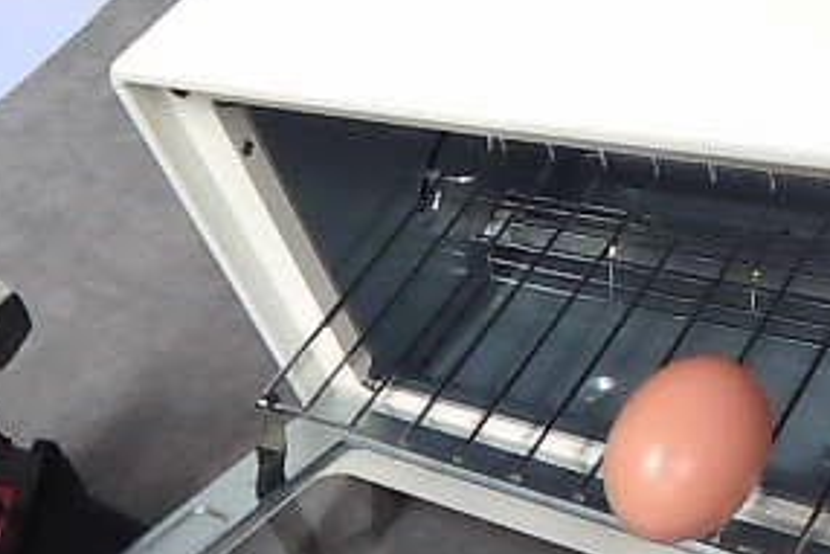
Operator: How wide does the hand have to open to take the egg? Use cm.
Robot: 5.6 centimetres
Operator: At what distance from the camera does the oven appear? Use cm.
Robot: 33.4 centimetres
